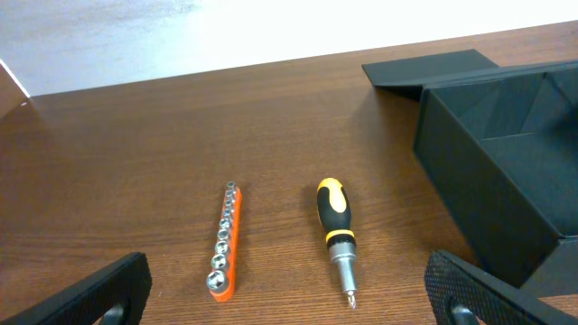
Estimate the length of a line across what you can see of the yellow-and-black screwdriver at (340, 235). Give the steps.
Real span: about 10.6 cm
Opposite edges: (325, 178), (355, 292)
Span in pixels = sqrt((355 - 325)^2 + (292 - 178)^2) = 118 px
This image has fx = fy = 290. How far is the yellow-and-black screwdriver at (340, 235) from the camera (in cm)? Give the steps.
Depth = focal length * real span / span in pixels = 290 * 10.6 / 118 = 26.1 cm
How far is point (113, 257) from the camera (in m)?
0.285
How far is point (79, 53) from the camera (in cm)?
56.6
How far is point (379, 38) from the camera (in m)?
0.568
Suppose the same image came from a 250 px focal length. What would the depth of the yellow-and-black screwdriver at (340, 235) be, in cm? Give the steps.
Depth = focal length * real span / span in pixels = 250 * 10.6 / 118 = 22.5 cm
